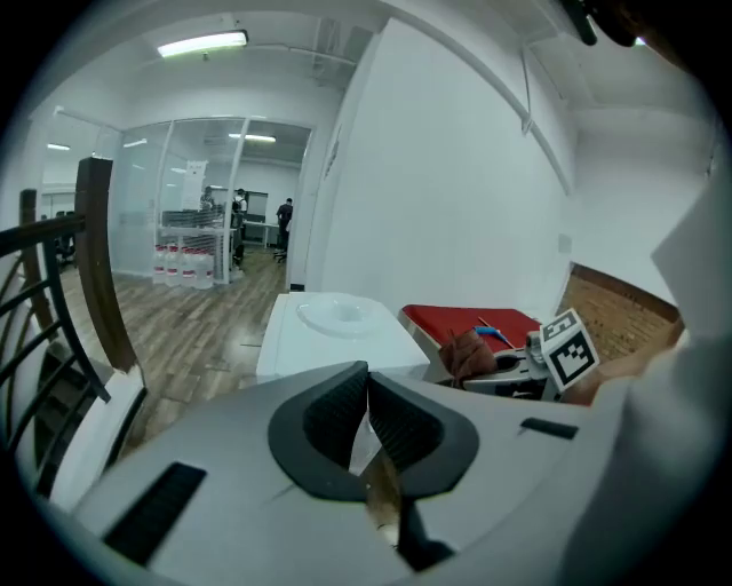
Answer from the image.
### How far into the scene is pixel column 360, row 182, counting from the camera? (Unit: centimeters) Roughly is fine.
53

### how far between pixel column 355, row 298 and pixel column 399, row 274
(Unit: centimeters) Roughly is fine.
34

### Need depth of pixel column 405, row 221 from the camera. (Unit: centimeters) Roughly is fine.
64

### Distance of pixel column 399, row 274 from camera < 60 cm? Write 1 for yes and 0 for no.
0

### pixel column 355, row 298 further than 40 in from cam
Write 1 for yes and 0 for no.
0

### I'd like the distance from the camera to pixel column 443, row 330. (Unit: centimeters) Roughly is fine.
63

